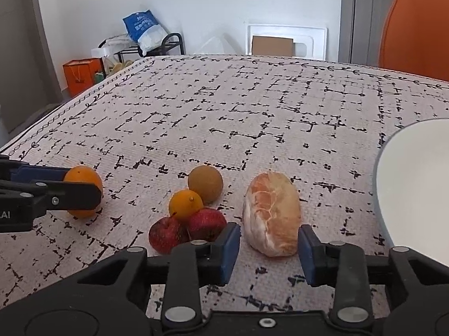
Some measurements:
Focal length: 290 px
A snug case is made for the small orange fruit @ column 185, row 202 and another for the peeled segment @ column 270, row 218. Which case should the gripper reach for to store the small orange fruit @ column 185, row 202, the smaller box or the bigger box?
the smaller box
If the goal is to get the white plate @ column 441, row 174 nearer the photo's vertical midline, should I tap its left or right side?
right
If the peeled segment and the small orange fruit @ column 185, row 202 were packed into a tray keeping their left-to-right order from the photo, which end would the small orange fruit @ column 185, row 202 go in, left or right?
left
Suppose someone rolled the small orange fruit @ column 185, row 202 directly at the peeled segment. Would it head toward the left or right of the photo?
right
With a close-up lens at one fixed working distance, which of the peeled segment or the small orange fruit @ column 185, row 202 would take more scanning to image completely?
the peeled segment
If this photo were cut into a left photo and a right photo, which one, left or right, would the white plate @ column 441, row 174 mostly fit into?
right
